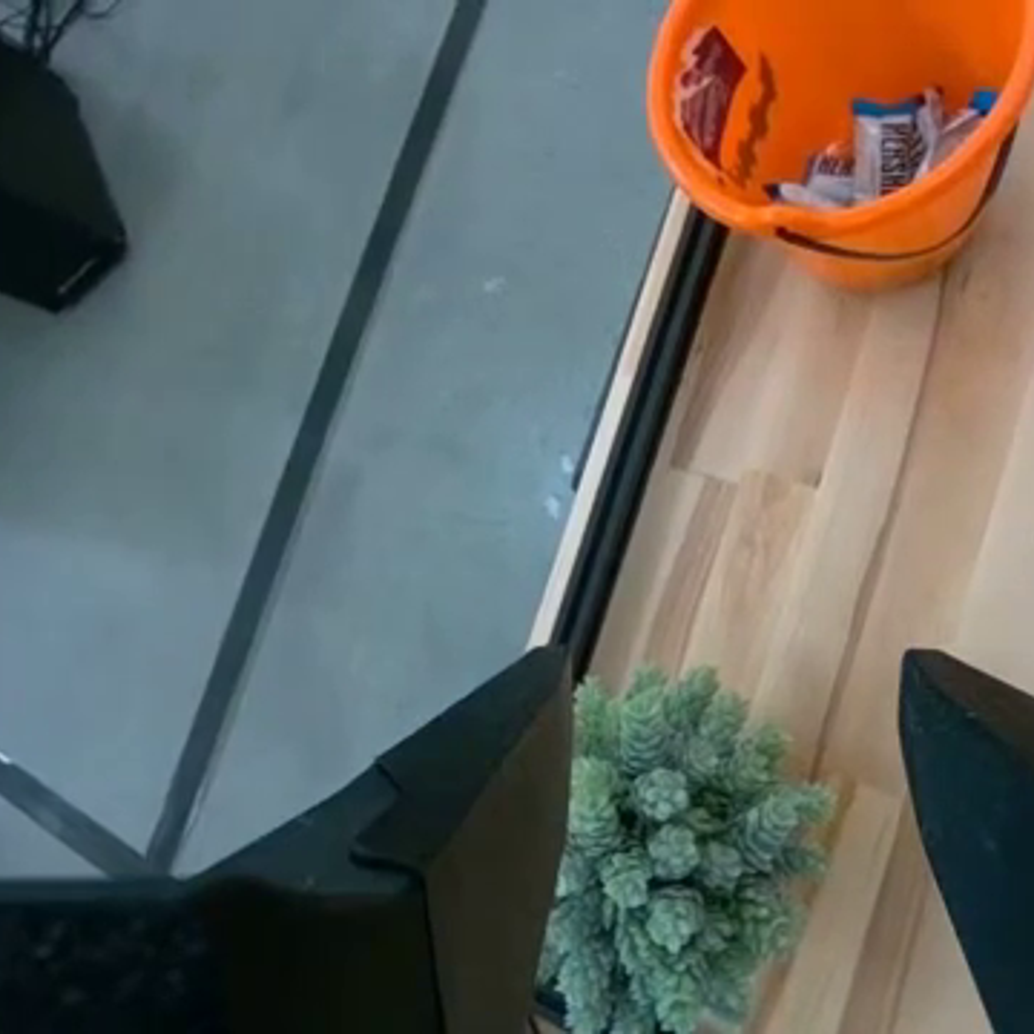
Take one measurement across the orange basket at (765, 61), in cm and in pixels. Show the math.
Actual span ≈ 14.9 cm
Edge pixels: (656, 143), (1009, 143)
Span in pixels = 1009 − 656 = 353 px
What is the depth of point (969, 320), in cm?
48.0
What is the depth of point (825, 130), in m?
0.504
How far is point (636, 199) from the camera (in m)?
1.580
